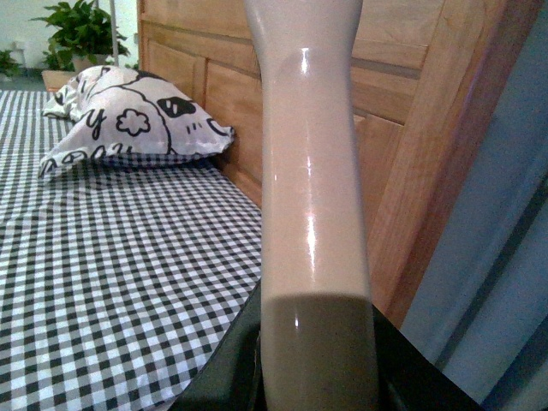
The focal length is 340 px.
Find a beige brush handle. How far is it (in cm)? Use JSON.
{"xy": [317, 321], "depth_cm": 6.5}
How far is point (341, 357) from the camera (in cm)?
6.4
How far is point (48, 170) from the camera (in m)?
0.661
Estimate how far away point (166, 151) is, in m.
0.778
